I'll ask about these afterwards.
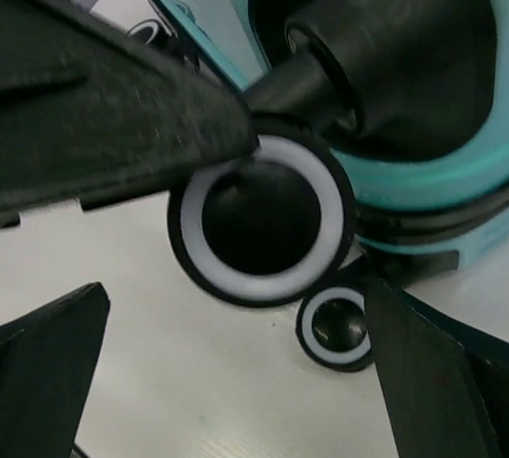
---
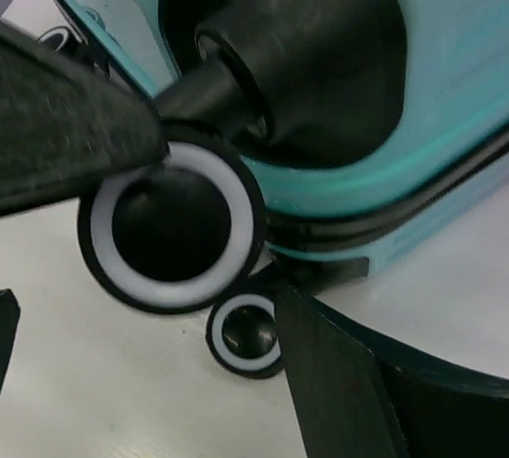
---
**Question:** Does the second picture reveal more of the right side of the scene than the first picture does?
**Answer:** Yes

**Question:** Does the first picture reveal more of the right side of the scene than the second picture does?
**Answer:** No

